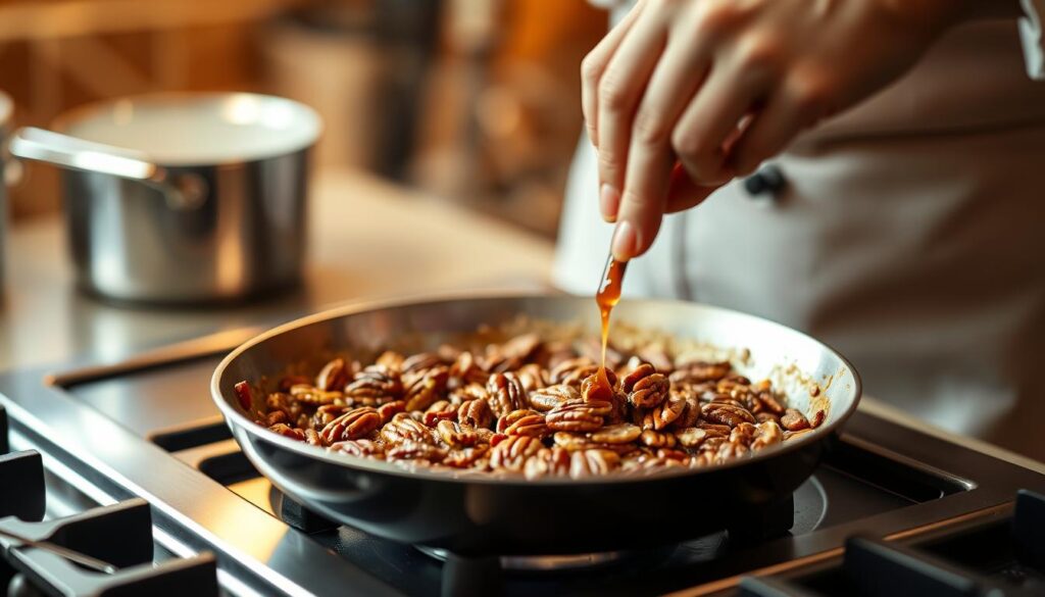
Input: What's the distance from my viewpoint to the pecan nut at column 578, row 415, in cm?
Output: 84.1
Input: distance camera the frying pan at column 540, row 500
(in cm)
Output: 74.0
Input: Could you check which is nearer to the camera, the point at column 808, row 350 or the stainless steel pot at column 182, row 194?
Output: point at column 808, row 350
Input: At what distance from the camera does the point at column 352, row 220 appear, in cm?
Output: 144.8
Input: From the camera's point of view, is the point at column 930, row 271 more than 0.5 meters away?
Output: Yes.
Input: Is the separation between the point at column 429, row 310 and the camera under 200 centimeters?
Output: Yes.
